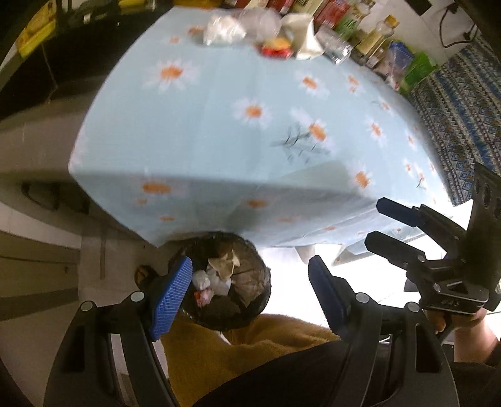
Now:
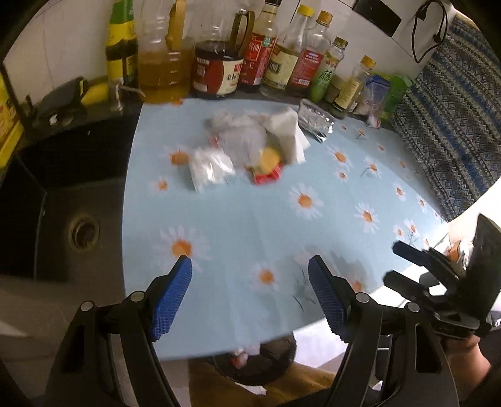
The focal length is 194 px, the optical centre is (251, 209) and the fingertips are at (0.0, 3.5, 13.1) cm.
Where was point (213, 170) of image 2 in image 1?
[226, 29]
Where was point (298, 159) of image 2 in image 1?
[307, 46]
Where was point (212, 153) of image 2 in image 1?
[228, 19]
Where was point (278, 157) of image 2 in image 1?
[289, 44]
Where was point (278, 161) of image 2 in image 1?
[288, 46]
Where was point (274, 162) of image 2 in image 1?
[284, 46]
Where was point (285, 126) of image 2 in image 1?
[300, 22]
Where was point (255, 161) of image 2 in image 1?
[266, 37]
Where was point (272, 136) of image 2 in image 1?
[287, 28]
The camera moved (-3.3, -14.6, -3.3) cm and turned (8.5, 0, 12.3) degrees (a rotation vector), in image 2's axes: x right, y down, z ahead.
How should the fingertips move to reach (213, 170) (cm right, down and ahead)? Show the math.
Match in image 1: (226, 29)
Lens distortion: too large to triangulate
Depth ~ 22.8 cm
Right of the camera = (x - centre x) * depth / focal length = (213 - 251) * 22.8 / 194 = -4.5 cm
Down from the camera = (y - centre y) * depth / focal length = (170 - 209) * 22.8 / 194 = -4.6 cm
From the fingertips = (right, down, depth) - fingertips = (-4.5, -4.6, 22.8) - (0.0, 3.5, 13.1) = (-4.5, -8.1, 9.7) cm
Between the fingers? no
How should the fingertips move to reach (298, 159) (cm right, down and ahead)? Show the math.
Match in image 1: (307, 46)
Lens distortion: too large to triangulate
Depth ~ 26.2 cm
Right of the camera ~ 6.7 cm
Down from the camera ~ -7.0 cm
From the fingertips = (right, down, depth) - fingertips = (6.7, -7.0, 26.2) - (0.0, 3.5, 13.1) = (6.7, -10.5, 13.1) cm
Between the fingers? no
